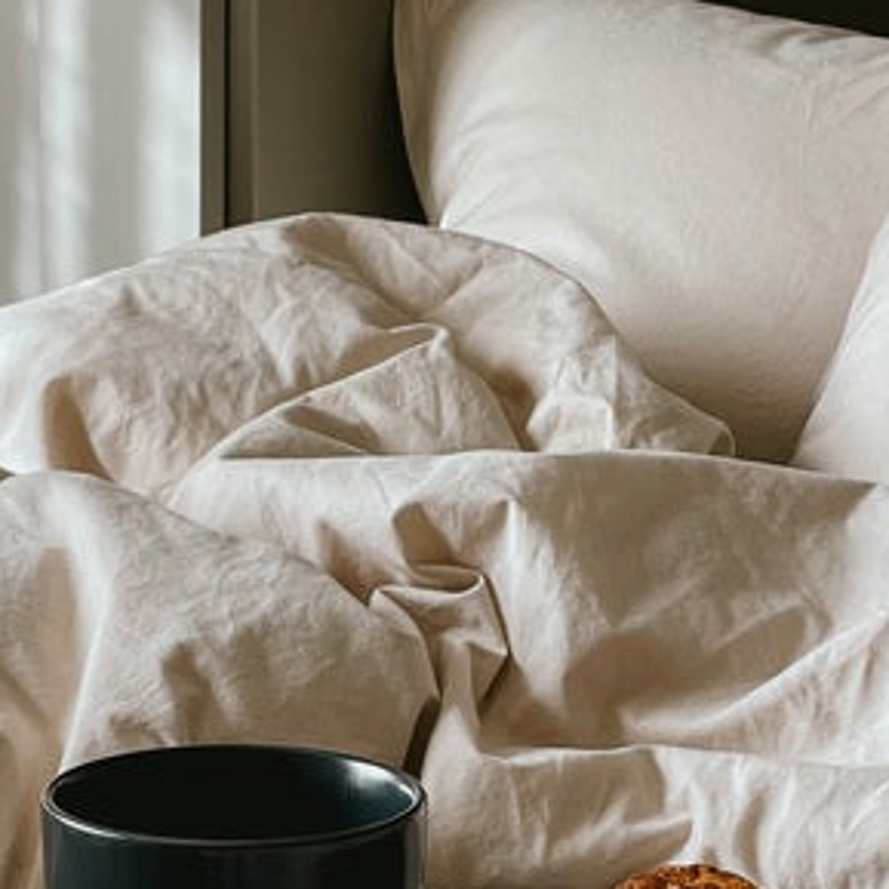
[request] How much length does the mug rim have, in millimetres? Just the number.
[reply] 94
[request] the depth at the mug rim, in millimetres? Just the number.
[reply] 973
